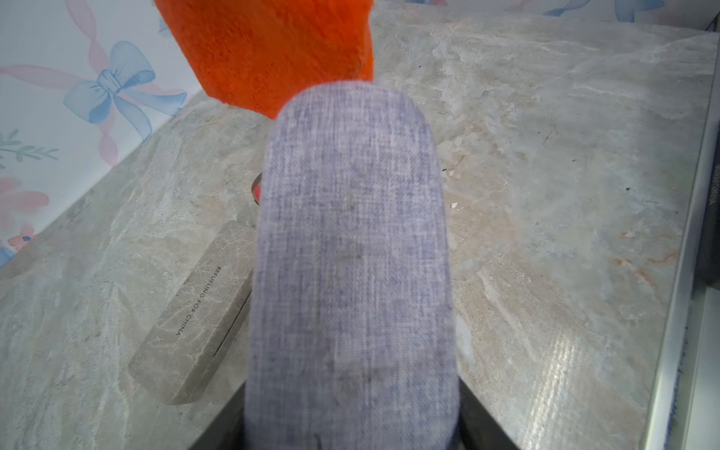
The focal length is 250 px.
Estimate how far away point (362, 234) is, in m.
0.07
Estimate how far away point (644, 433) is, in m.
0.17
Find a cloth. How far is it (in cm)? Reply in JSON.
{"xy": [353, 369], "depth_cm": 6.3}
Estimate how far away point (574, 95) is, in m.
0.32
